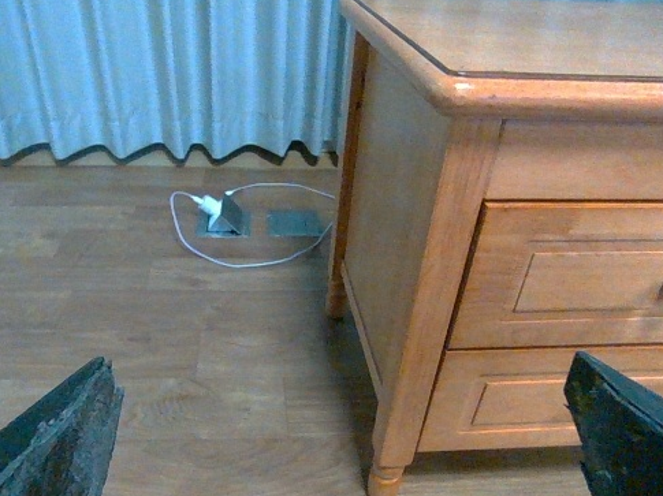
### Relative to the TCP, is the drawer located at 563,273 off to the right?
yep

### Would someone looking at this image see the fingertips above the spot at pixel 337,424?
yep

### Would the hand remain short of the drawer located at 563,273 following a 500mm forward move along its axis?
nope

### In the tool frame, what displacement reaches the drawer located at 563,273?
right: 230mm, down: 166mm, forward: 319mm

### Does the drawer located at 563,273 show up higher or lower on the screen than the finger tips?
higher

